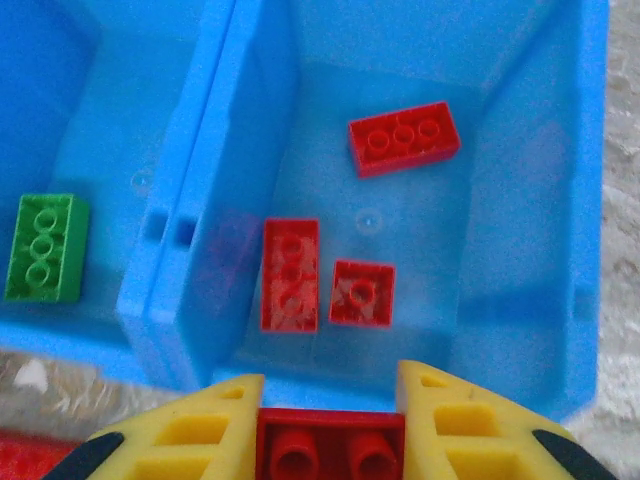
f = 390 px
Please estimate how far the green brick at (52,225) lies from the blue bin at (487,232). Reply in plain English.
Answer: My estimate is 0.260 meters.
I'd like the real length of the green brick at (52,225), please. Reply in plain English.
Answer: I make the green brick at (52,225) about 0.064 meters.
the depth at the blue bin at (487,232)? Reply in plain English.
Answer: I'd estimate 0.216 meters.
